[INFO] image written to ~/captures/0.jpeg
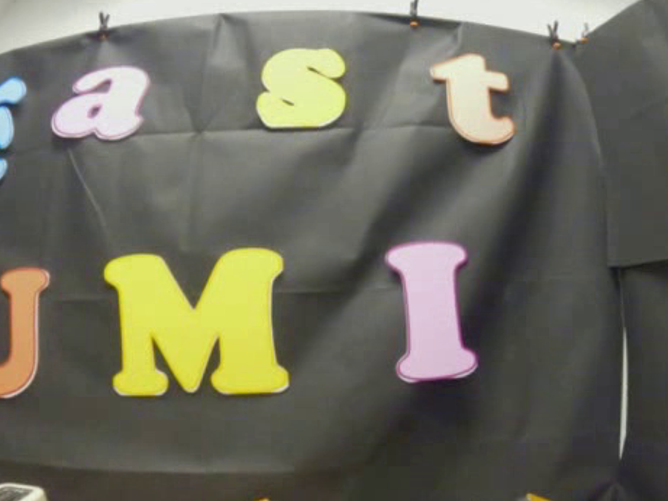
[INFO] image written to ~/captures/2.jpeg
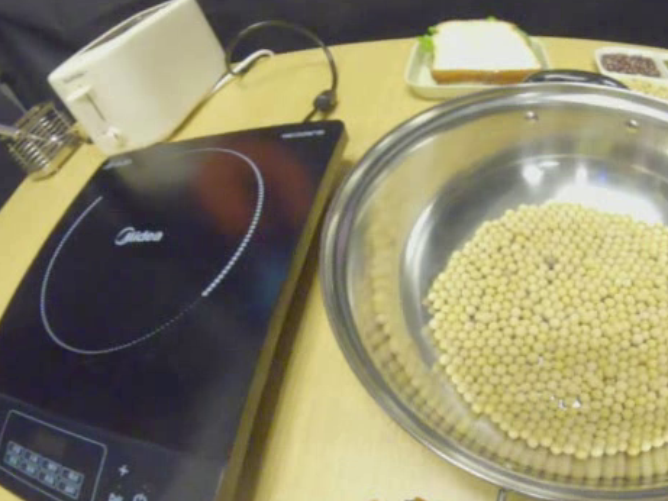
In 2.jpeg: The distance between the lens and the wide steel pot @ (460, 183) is 0.299 meters.
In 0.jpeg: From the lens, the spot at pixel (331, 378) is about 0.932 meters away.
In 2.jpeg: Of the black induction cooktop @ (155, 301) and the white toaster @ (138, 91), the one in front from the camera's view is the black induction cooktop.
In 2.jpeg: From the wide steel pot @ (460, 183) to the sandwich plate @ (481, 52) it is 0.241 meters.
